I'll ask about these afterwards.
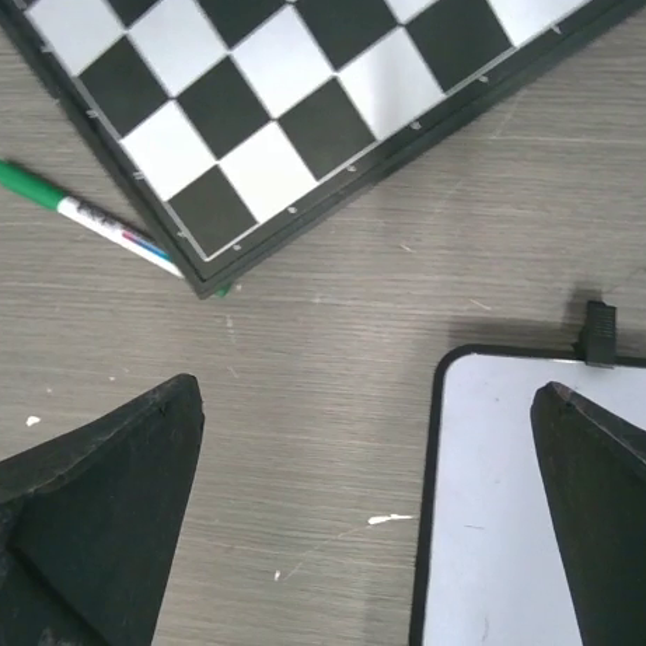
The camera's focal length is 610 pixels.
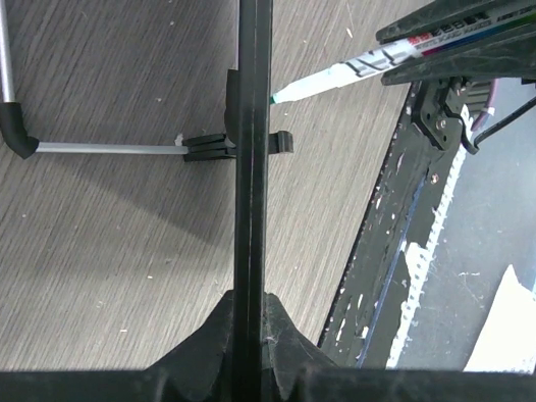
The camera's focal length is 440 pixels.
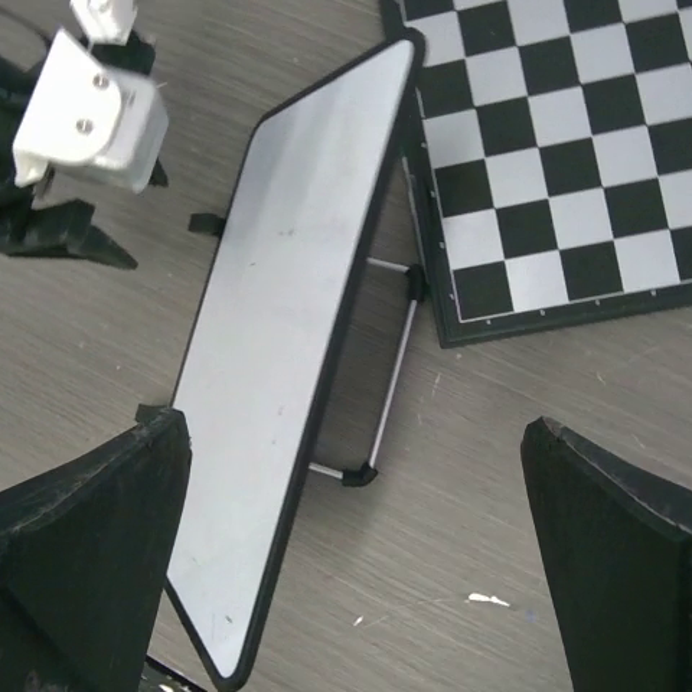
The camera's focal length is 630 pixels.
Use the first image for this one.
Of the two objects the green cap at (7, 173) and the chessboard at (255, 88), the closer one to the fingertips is the chessboard.
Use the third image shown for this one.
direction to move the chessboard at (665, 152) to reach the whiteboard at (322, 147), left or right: left
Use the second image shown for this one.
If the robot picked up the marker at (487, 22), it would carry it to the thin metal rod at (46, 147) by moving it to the left in the frame.
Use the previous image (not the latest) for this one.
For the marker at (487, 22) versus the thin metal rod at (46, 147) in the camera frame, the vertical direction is up.
